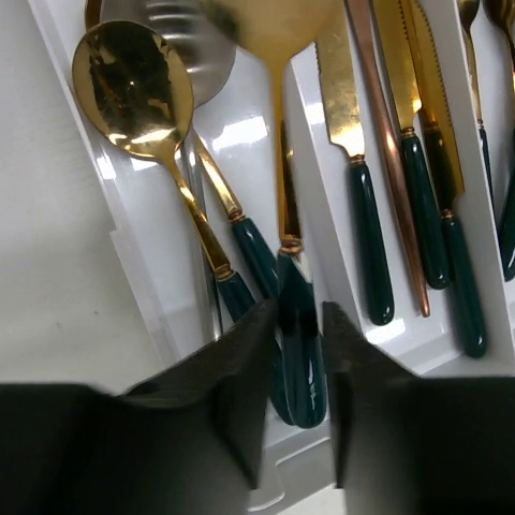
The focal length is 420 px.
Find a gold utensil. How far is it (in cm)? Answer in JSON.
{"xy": [336, 74], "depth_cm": 19.5}
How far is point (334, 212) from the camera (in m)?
0.206
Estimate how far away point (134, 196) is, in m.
0.175
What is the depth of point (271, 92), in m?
0.186
